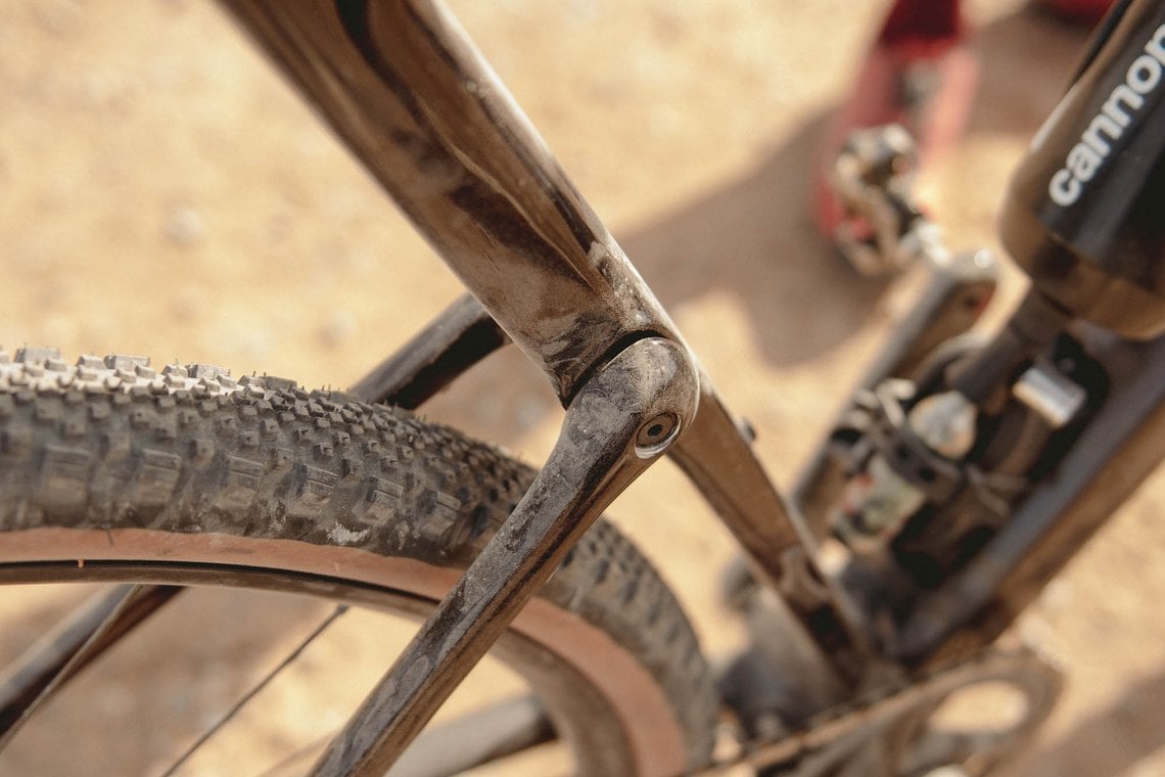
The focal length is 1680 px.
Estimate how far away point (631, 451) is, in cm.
53.2
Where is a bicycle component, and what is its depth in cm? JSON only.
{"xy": [903, 360], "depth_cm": 75.1}
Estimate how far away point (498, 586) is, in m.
0.53
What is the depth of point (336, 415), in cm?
53.8
